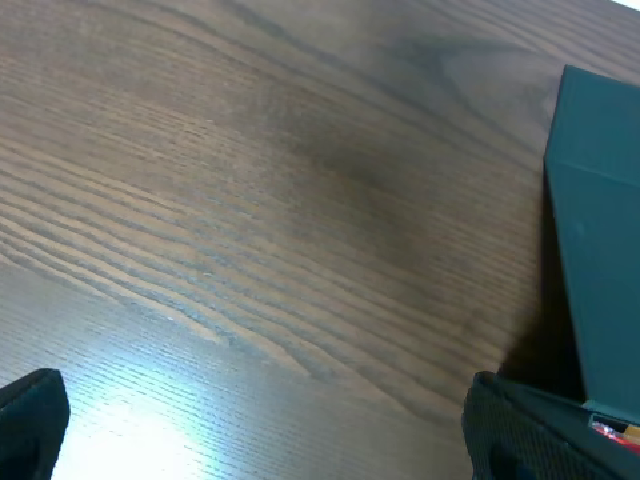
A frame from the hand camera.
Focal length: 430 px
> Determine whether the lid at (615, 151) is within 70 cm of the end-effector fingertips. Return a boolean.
True
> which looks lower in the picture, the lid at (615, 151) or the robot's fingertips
The robot's fingertips
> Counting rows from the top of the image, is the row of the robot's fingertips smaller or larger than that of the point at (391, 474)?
Smaller
